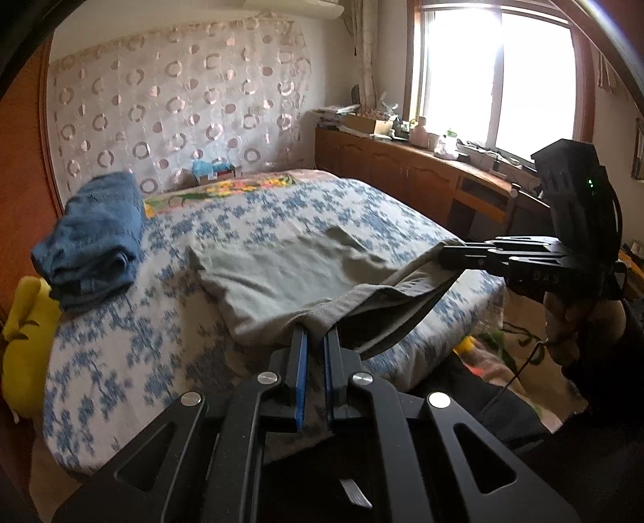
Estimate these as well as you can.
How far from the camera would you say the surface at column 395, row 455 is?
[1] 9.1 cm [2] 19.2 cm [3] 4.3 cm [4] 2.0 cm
[3]
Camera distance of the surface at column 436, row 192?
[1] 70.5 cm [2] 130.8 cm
[2]
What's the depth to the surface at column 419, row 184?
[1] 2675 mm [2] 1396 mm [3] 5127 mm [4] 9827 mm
[2]
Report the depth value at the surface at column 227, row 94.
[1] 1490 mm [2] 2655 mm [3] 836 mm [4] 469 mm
[1]
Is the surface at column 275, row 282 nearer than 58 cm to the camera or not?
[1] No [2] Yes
[2]
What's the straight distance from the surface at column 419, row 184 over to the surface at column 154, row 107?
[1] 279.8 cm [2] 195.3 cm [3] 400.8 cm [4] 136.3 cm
[2]
